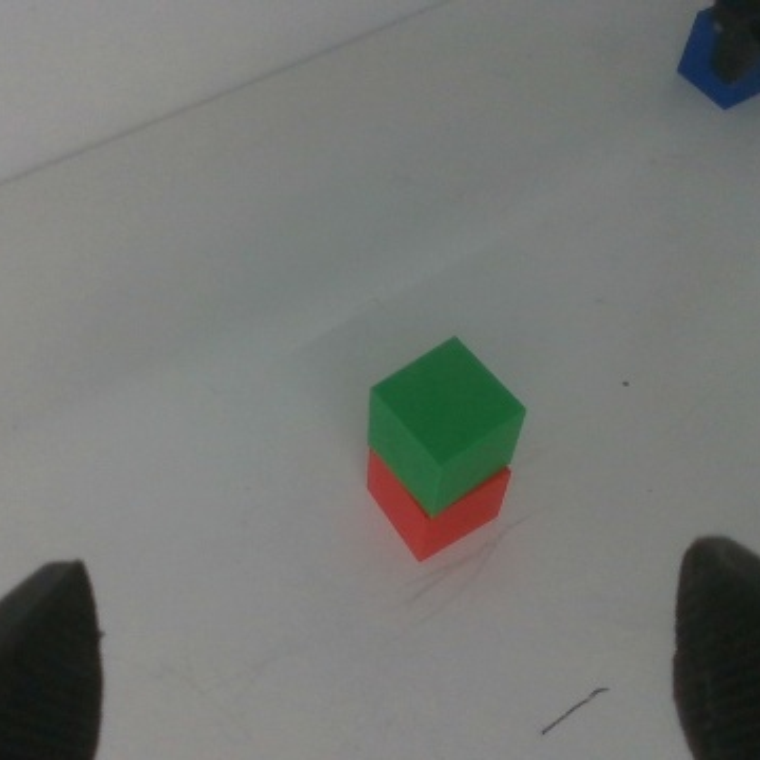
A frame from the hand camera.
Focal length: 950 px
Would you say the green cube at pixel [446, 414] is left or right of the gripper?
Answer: right
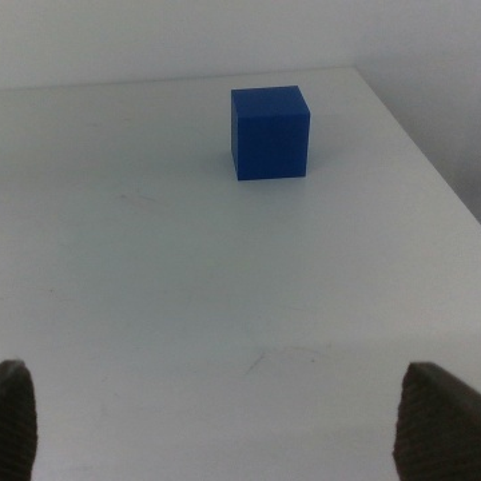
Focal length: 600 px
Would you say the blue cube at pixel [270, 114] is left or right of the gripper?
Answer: right
